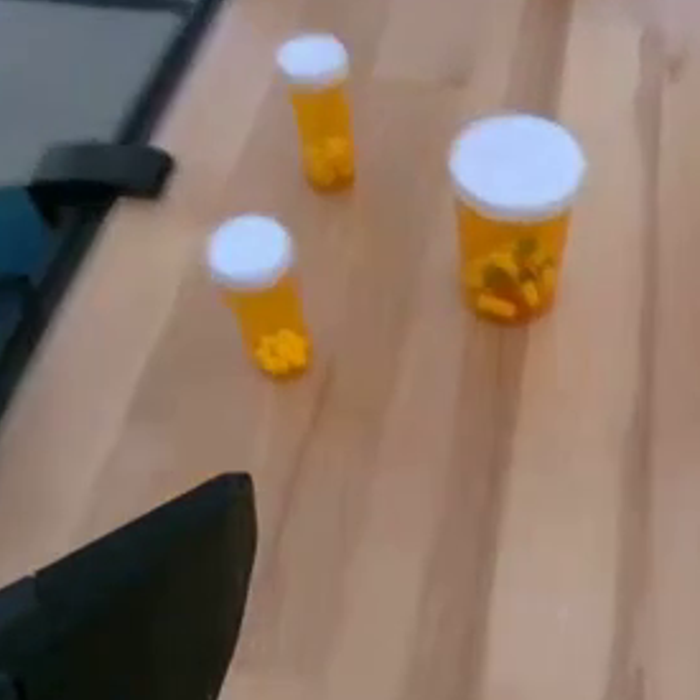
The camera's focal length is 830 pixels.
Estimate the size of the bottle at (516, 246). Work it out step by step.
True size ≈ 7.6 cm
Edges: (516, 115), (516, 322)
Size in the image = 322 - 115 = 207 px
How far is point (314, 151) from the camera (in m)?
0.341
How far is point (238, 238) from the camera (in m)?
0.262
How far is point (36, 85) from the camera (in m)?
1.697
